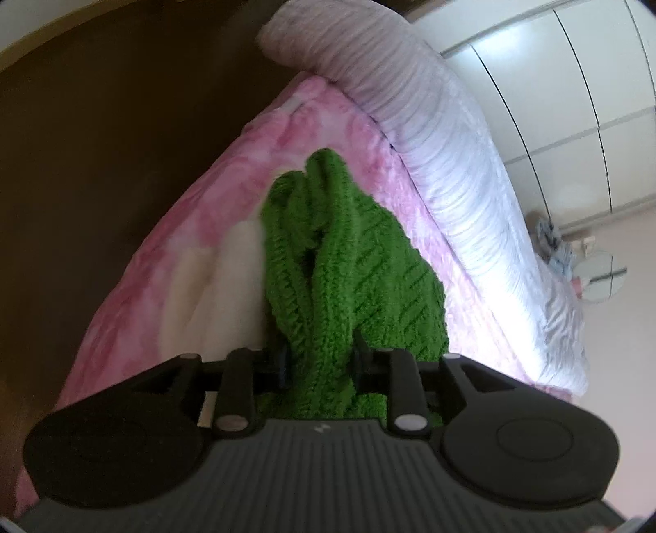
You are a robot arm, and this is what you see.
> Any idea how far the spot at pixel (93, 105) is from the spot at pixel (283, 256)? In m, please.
0.938 meters
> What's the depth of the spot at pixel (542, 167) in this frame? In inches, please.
59.8 inches
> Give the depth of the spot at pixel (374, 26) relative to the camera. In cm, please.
38.4 centimeters
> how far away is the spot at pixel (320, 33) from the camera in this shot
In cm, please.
39.8 centimeters
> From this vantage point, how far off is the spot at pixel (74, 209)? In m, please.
0.599 meters
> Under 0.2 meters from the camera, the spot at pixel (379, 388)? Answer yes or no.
yes
